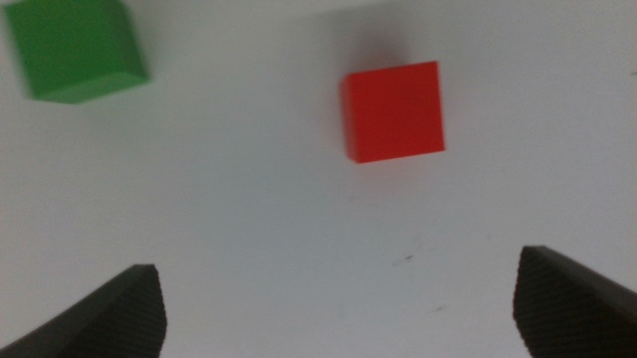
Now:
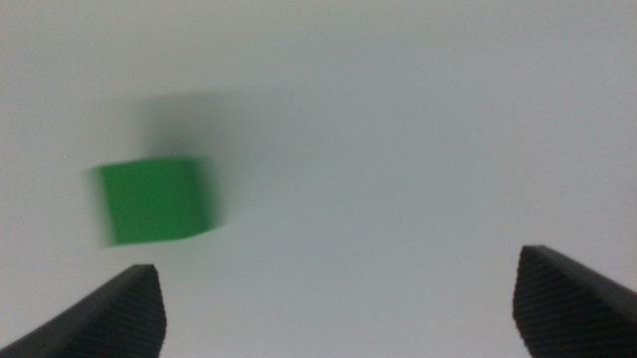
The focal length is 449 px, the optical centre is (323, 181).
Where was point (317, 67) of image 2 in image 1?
out of view
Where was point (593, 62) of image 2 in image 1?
out of view
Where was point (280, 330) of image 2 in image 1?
[207, 179]
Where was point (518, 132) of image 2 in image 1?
out of view
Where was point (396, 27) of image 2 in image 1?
out of view
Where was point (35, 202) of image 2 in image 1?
out of view
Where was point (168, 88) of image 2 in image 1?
out of view
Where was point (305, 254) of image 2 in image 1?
[213, 94]
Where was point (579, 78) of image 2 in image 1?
out of view
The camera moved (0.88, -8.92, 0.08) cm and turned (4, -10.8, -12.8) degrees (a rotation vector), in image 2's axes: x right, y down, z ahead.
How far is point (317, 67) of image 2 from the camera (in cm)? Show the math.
In image 1: out of view, so can't triangulate
Depth by eye ≈ 28.6 cm
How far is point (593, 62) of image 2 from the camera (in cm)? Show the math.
In image 1: out of view, so can't triangulate
Depth by eye ≈ 26.1 cm
